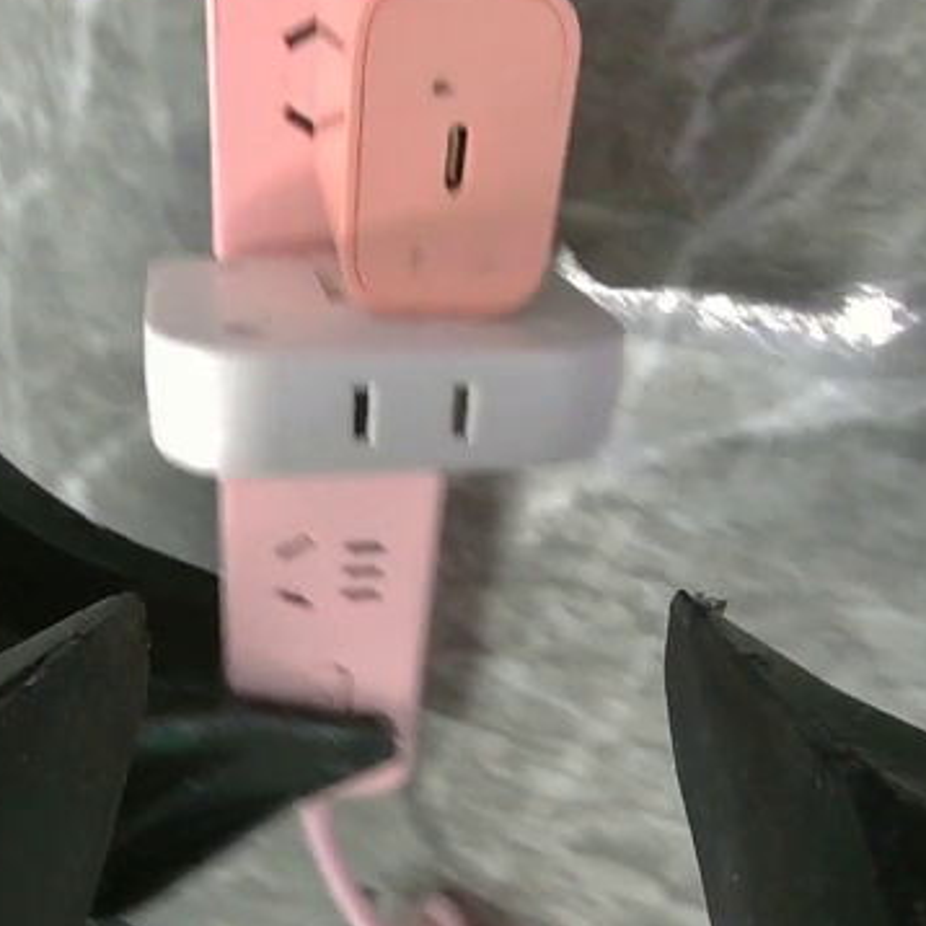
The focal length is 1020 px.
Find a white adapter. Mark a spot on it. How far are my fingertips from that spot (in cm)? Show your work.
Where the fingertips would meet: at (399, 620), depth: about 14.9 cm
White adapter: at (275, 381), depth: about 12.5 cm
Forward = object depth - fingertip depth = 12.5 - 14.9 = -2.4 cm
Right of the fingertips: about -1.4 cm
Down from the fingertips: about -3.2 cm
Distance = sqrt(forward^2 + right^2 + down^2) = sqrt((-2.4)^2 + (-1.4)^2 + (-3.2)^2) = 4.2 cm
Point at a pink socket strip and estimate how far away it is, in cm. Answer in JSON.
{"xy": [327, 557], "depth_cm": 20.9}
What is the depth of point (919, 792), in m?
0.08
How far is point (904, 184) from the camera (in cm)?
14.9
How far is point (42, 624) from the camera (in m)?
0.24
